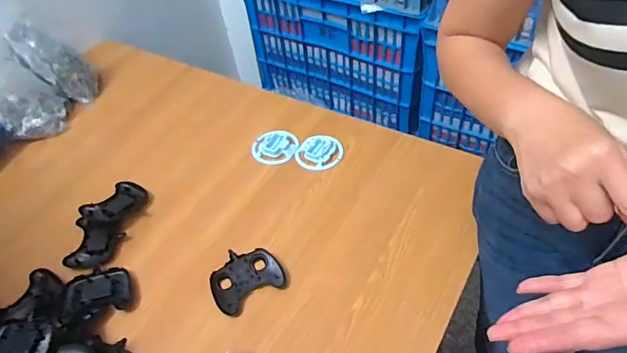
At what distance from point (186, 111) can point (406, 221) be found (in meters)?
0.686

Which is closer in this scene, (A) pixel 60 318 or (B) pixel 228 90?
(A) pixel 60 318

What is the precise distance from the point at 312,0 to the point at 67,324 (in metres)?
1.082

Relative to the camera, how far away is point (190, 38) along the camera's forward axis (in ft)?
6.989

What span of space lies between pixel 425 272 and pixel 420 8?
0.716 meters

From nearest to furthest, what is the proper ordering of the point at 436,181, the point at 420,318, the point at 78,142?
the point at 420,318 < the point at 436,181 < the point at 78,142

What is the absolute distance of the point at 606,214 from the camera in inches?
14.38

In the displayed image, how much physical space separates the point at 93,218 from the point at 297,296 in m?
0.503

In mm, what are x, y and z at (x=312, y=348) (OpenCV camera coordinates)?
(-1, 282, 708)

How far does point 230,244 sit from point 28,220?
0.489m

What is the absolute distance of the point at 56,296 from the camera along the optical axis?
33.22 inches

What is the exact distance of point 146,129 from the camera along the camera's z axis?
1.187 m

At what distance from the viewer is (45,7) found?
1669 mm

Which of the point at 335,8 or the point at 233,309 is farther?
the point at 335,8

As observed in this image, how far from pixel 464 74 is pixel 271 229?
49.6 centimetres

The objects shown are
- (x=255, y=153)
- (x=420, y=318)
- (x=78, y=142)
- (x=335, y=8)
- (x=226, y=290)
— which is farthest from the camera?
(x=335, y=8)

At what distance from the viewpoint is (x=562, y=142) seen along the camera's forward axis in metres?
0.378

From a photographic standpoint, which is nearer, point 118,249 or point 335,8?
point 118,249

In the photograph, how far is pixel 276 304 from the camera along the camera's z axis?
0.777 m

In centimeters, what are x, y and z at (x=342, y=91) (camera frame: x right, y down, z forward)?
(10.6, -29.3, 158.7)

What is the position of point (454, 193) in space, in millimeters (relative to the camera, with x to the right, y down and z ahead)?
(276, 36, 863)

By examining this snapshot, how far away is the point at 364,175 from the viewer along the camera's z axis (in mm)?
958

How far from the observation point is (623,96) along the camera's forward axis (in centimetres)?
42.9
